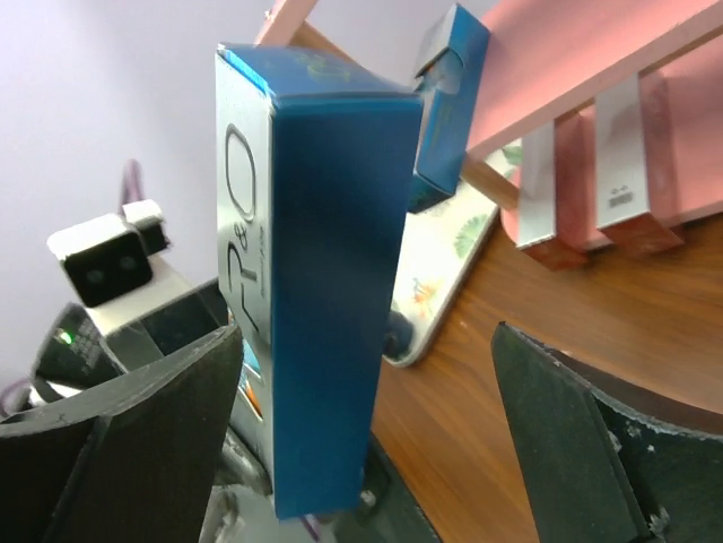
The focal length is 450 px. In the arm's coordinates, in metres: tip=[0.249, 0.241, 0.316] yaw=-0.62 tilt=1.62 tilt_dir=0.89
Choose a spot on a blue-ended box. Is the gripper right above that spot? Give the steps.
Blue-ended box: at (318, 135)
Spot straight below the gripper: (366, 332)
Error right in the picture ≈ 0.046 m, after correcting for the viewing angle (in raw pixels, the point is left of the landing spot)
Error up in the picture ≈ 0.007 m
Picture right, in the arm's axes = (cos(yaw), sin(yaw)) = (cos(-0.62), sin(-0.62)) = (0.814, -0.581)
Picture up, in the arm's axes = (-sin(yaw), cos(yaw)) = (0.581, 0.814)
Move = error right × picture right + error up × picture up = 0.046 × (0.814, -0.581) + 0.007 × (0.581, 0.814) = (0.042, -0.021) m
Goal = tip + move = (0.249, 0.241) + (0.042, -0.021) = (0.291, 0.220) m
Distance to move = √(0.042² + (-0.021)²) = 0.047 m
Lined up (within 0.02 m)? 0.047 ≥ 0.02, so no
